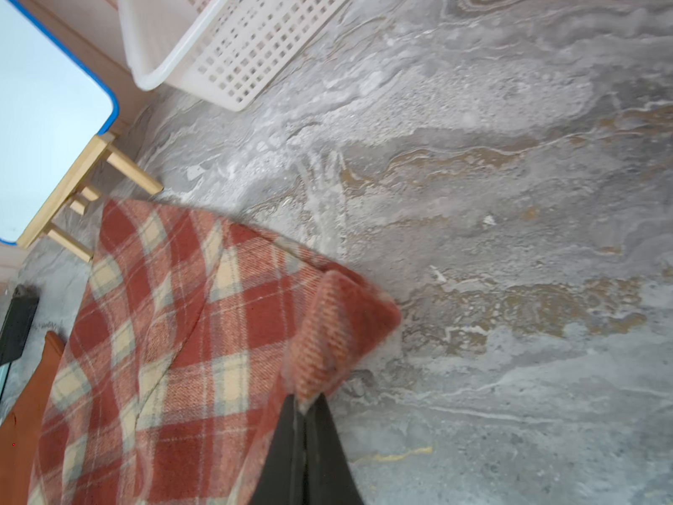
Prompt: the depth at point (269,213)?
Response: About 28.2 centimetres

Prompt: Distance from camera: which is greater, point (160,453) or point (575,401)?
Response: Point (160,453)

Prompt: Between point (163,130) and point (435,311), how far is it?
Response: About 45.4 centimetres

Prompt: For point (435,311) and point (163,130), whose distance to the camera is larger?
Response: Point (163,130)

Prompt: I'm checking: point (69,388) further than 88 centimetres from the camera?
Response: No

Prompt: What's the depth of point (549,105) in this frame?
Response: About 19.6 centimetres

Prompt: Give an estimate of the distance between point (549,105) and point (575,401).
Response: About 16.5 centimetres

